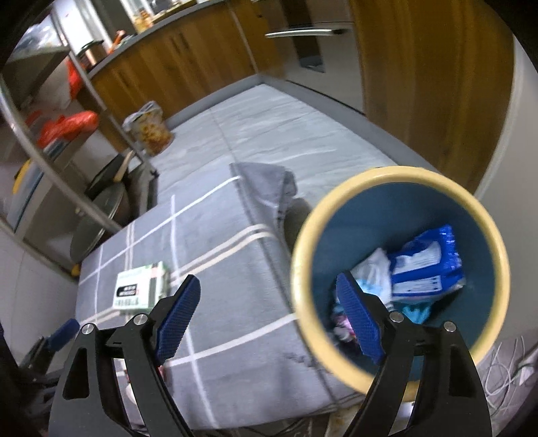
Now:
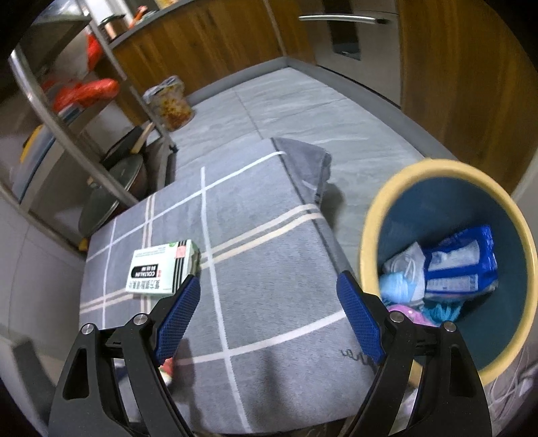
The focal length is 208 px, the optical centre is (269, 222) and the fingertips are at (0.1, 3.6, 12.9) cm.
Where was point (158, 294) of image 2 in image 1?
[138, 309]
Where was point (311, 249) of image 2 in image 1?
[257, 265]
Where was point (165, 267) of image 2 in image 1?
[142, 286]
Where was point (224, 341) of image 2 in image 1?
[191, 346]
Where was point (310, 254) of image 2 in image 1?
[256, 269]
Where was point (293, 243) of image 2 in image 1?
[243, 260]
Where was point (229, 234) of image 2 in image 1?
[193, 255]
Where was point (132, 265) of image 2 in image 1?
[117, 285]
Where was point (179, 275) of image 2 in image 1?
[153, 293]
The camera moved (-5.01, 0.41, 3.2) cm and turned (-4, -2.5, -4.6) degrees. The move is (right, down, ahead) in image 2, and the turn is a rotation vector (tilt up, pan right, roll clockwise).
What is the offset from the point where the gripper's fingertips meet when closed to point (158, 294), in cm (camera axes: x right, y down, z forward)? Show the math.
In image 1: (138, 309)
Lens distortion: too large to triangulate
Depth by eye ≈ 22.7 cm
Right of the camera ≈ -14.3 cm
Down from the camera ≈ 9.3 cm
From the fingertips = (right, down, depth) - fingertips = (-14.3, 9.3, 22.7) - (0.1, 3.6, 12.9) = (-14.4, 5.7, 9.8) cm
Between the fingers? no
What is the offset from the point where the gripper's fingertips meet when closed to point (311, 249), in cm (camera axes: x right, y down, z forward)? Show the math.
In image 1: (257, 265)
Lens distortion: small
Without the rotation = (257, 265) rotated by (4, 2.5, 4.6) degrees = (263, 249)
Disparity in x = 263 - 311 = -48 px
Pixels from centre = 263 - 269 = -6 px
Depth = (focal length · move right - pixels from centre · move ahead) / disparity = (208 · (-5.01) - (-6) · 3.2) / (-48) = (-1042.08 - (-19.2)) / (-48) = -1022.88 / (-48) = 21.3 cm
Right of the camera ≈ 4.4 cm
Down from the camera ≈ 2.9 cm
From the fingertips = (right, down, depth) - fingertips = (4.4, 2.9, 21.3) - (0.1, 3.6, 12.9) = (4.3, -0.7, 8.4) cm
Between the fingers? no
